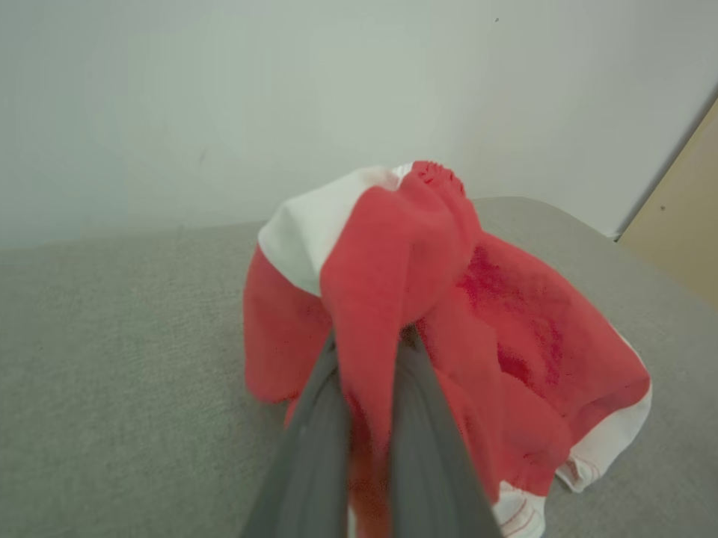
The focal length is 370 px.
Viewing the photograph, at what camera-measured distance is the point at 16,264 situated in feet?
0.704

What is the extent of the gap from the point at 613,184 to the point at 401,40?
0.786 meters

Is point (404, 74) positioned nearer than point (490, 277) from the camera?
No

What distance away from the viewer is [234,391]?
0.576 ft

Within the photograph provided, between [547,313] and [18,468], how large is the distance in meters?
0.234

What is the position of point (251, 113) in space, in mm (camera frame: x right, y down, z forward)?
(-119, -172, 407)

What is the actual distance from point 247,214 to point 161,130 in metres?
0.137

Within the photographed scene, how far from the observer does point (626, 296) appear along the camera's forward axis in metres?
0.379

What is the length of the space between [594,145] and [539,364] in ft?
2.628

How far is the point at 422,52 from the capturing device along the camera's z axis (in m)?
0.464

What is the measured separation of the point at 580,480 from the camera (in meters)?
0.177

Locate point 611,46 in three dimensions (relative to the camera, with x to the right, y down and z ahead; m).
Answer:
(0.444, -0.393, 0.615)

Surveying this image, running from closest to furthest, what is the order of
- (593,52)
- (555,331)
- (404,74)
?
(555,331), (404,74), (593,52)

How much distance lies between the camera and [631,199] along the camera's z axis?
103.0cm

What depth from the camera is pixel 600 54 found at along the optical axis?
2.023ft

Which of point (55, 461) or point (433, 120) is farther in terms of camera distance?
point (433, 120)

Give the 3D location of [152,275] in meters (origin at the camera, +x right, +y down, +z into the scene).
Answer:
(-0.132, 0.004, 0.232)

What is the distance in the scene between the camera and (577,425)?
0.624ft

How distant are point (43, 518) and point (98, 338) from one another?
0.282 ft

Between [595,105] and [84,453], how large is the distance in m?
0.893

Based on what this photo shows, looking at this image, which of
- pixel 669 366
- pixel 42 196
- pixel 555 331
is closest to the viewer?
pixel 555 331

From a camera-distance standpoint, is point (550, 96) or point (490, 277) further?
point (550, 96)

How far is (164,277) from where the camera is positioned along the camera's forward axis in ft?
0.763
